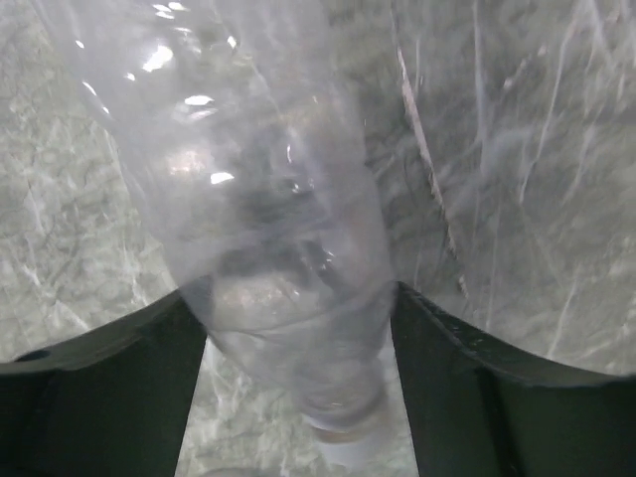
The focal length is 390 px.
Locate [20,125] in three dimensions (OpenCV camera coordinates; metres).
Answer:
(-0.111, -0.043, 0.144)

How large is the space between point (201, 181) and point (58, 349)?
7.4cm

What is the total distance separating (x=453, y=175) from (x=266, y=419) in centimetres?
14.0

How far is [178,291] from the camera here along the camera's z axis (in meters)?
0.125

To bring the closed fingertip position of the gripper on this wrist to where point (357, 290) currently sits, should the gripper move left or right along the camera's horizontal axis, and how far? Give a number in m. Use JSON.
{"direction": "right", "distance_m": 0.021}

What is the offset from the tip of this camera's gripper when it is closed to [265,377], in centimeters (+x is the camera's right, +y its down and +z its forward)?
(-1.7, 4.3, 2.3)

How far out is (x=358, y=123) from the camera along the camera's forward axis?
0.133 meters

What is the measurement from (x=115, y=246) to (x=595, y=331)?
19.7 centimetres

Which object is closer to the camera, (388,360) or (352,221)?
(352,221)

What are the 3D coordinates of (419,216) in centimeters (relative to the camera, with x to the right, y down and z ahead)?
(3.8, -0.9, 14.3)

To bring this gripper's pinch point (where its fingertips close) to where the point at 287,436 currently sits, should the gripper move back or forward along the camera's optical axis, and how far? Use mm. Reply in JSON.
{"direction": "forward", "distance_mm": 39}

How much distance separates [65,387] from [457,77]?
13.1cm

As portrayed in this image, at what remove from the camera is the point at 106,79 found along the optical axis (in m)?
0.134

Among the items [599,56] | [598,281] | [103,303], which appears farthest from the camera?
[103,303]

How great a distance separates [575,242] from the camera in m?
0.141

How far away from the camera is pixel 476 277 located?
0.150m

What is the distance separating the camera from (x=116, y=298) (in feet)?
0.553

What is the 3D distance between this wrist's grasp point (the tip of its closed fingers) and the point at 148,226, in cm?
6.6

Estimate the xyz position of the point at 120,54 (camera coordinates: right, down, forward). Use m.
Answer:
(-0.066, -0.063, 0.129)

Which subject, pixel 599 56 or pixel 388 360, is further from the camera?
pixel 388 360

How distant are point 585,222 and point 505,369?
100 mm

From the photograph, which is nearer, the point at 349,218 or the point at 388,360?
the point at 349,218

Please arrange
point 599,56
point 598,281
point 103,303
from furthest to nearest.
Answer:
1. point 103,303
2. point 598,281
3. point 599,56

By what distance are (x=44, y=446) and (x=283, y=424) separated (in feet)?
0.459

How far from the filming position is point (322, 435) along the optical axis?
0.596 feet

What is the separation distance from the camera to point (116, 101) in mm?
136

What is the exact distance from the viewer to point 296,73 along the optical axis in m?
0.127
